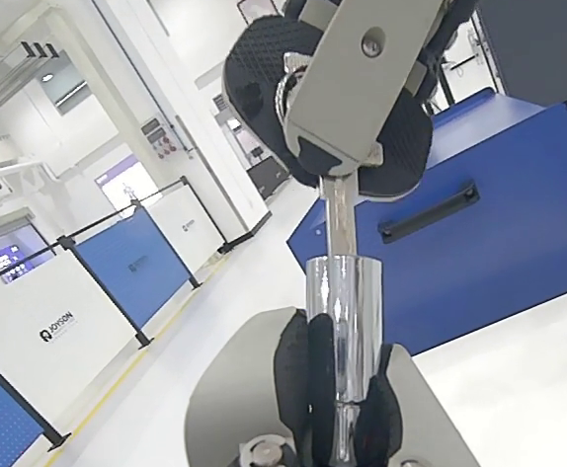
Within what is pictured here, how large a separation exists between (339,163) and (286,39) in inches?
1.52

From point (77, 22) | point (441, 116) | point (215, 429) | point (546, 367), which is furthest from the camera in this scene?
point (77, 22)

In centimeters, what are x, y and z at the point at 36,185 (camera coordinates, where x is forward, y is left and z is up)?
(625.0, 293.1, 54.2)

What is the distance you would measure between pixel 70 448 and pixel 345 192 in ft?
11.54

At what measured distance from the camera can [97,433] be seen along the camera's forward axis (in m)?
2.98

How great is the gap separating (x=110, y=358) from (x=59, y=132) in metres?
3.51

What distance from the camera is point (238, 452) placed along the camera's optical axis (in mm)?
83

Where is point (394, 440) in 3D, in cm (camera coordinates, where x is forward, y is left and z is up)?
(8.9, -2.2, -4.1)

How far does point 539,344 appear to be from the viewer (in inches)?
20.05

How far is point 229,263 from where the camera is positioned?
5.86 meters

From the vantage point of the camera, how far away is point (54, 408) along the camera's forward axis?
337.7 cm

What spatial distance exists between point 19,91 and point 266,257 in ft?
12.30

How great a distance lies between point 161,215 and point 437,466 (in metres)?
5.88

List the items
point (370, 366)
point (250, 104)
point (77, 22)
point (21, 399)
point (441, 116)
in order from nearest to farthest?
point (370, 366) → point (250, 104) → point (441, 116) → point (21, 399) → point (77, 22)

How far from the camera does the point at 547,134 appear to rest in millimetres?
593

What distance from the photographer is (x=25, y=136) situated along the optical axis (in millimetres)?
6516

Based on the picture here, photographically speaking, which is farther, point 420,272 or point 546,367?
point 420,272

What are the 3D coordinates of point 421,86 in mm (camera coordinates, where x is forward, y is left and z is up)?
(140, -38, 40)

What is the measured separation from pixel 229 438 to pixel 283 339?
0.107 ft

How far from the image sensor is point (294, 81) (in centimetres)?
13.4

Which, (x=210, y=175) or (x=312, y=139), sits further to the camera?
(x=210, y=175)

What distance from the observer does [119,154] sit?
6.51 m

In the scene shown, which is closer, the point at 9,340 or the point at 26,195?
the point at 9,340
